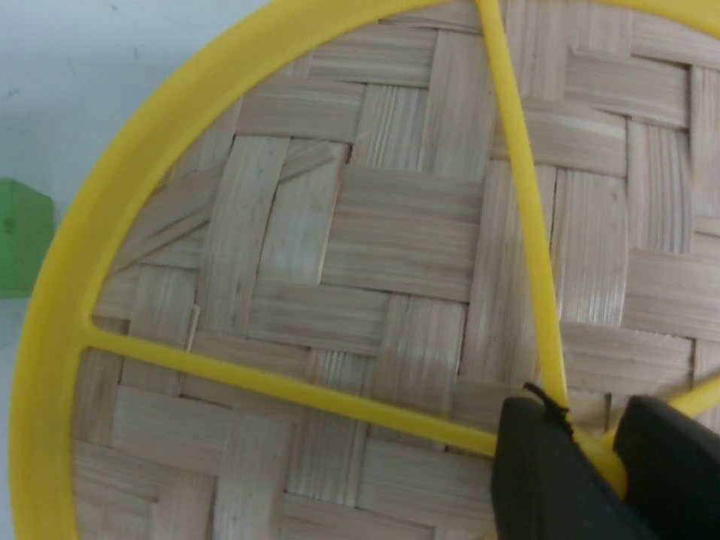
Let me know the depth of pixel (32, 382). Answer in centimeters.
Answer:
About 14.1 centimeters
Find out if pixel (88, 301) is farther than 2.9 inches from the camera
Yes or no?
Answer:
Yes
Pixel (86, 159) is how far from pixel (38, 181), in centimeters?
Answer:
About 1.9 centimeters
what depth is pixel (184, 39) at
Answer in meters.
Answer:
About 0.253 meters
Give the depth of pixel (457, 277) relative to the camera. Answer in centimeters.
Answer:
About 13.6 centimeters
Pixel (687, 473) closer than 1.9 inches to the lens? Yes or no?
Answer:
No
